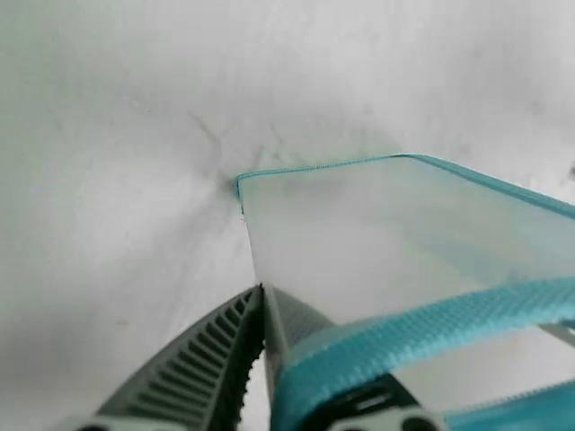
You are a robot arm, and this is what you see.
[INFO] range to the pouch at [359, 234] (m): 0.20
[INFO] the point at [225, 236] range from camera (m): 0.27
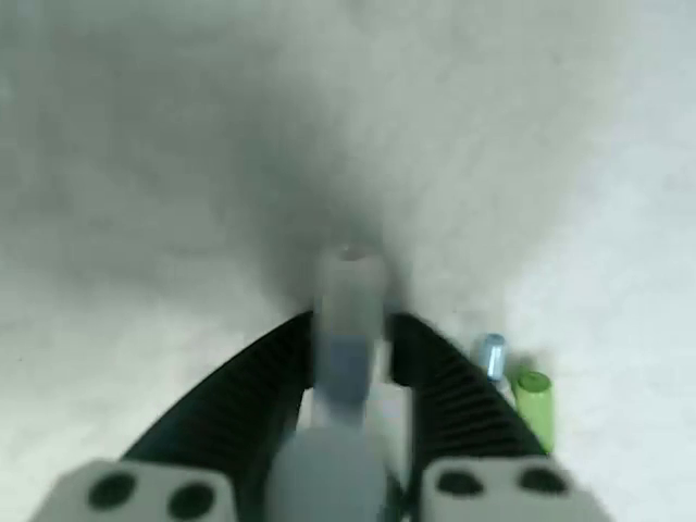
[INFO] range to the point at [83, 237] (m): 0.12
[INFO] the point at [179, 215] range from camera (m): 0.12
